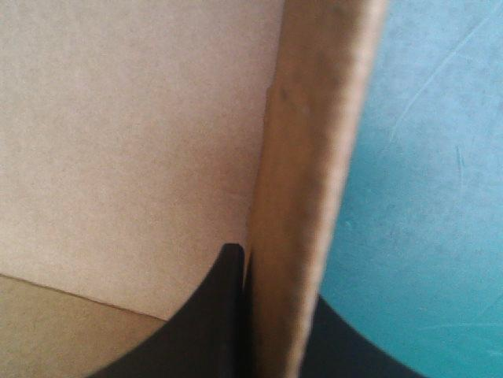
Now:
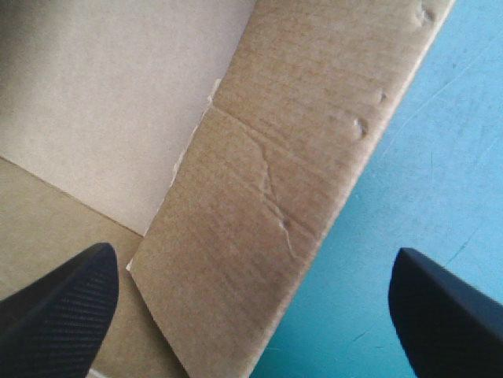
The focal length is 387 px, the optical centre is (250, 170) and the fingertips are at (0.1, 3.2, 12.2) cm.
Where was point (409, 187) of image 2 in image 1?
[426, 202]
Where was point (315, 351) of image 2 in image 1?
out of view
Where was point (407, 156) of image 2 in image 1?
[418, 155]
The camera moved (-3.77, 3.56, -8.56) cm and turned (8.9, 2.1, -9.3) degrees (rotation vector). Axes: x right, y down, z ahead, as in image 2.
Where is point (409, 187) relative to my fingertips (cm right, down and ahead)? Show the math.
In image 1: (426, 202)
Lens distortion: small
Corrected for the turn = (426, 202) rotated by (-8.9, -2.1, 9.3) degrees = (402, 290)
Disparity in y = 290 - 187 = 103 px
Pixels from centre = 290 - 170 = 120 px
Depth = (focal length * move down - pixels from centre * move ahead) / disparity = (387 * 3.56 - 120 * (-8.56)) / 103 = (1377.72 - (-1027.2)) / 103 = 2404.92 / 103 = 23.3 cm
Right of the camera = (x - centre x) * depth / focal length = (409 - 250) * 23.3 / 387 = 9.6 cm
Down from the camera = (y - centre y) * depth / focal length = (187 - 170) * 23.3 / 387 = 1.0 cm
From the fingertips = (right, down, depth) - fingertips = (9.6, 1.0, 23.3) - (0.1, 3.2, 12.2) = (9.5, -2.2, 11.1) cm
If I closed now, would that point be between the fingertips? no
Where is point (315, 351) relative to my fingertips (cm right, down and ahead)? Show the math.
In image 1: out of view, so can't triangulate
Depth by eye ≈ 25.1 cm
Right of the camera = (x - centre x) * depth / focal length = (315 - 250) * 25.1 / 387 = 4.2 cm
Down from the camera = (y - centre y) * depth / focal length = (351 - 170) * 25.1 / 387 = 11.7 cm
From the fingertips = (right, down, depth) - fingertips = (4.2, 11.7, 25.1) - (0.1, 3.2, 12.2) = (4.1, 8.5, 12.9) cm
If I closed now, would that point be between the fingertips? no
